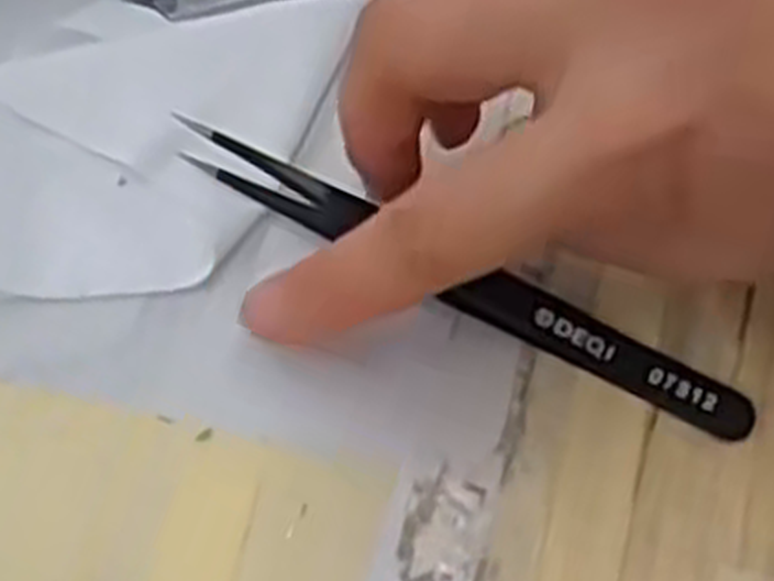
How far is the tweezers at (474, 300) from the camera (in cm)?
27.9
